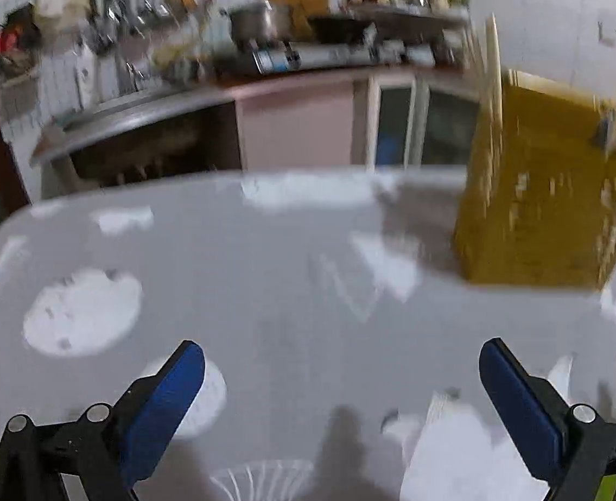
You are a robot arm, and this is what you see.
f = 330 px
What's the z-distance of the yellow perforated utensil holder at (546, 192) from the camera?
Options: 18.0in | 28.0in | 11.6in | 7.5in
7.5in
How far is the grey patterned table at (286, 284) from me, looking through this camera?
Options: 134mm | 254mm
254mm
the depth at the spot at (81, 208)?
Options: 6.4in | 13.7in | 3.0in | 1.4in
13.7in
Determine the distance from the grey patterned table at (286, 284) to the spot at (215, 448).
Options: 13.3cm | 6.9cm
13.3cm
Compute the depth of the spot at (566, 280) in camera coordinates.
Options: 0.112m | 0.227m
0.227m
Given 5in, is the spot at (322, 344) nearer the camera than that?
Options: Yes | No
No
